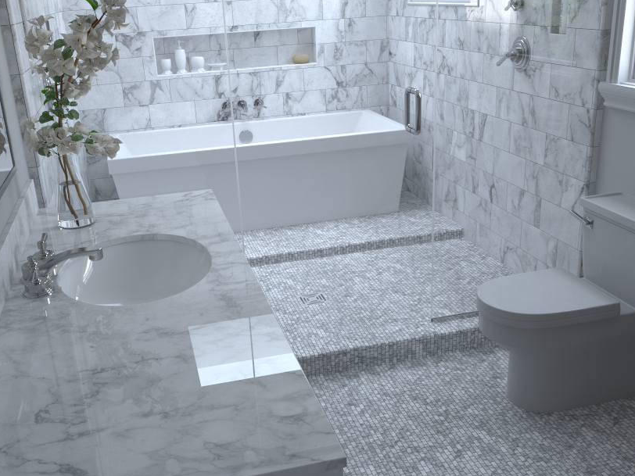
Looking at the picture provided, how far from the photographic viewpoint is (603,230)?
106 inches

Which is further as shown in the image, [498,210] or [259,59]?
[259,59]

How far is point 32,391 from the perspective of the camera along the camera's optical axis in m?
1.29

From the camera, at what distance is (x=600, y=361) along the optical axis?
264 cm

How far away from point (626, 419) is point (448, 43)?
424 cm

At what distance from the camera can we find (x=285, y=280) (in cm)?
513

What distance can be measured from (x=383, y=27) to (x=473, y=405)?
4.90m

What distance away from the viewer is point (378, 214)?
5996 millimetres

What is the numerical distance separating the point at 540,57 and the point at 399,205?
1.67 m

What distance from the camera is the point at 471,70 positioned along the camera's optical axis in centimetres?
590

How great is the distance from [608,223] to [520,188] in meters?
3.01

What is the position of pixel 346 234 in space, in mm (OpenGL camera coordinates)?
(236, 31, -5620)

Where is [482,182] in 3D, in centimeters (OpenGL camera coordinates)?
(136, 46, -578)

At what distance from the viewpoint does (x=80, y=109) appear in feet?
21.2

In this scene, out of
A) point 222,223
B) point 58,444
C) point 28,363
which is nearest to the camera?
point 58,444

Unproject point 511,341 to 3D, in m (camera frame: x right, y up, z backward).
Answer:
(0.69, -0.37, -2.50)

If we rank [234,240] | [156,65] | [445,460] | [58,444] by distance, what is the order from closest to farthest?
[58,444], [234,240], [445,460], [156,65]

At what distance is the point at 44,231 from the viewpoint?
2.19 meters

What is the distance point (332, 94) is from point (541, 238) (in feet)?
7.73

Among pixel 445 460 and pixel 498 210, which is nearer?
pixel 445 460

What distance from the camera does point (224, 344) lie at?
1.44 meters

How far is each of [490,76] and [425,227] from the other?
135 centimetres

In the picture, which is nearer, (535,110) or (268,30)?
(535,110)
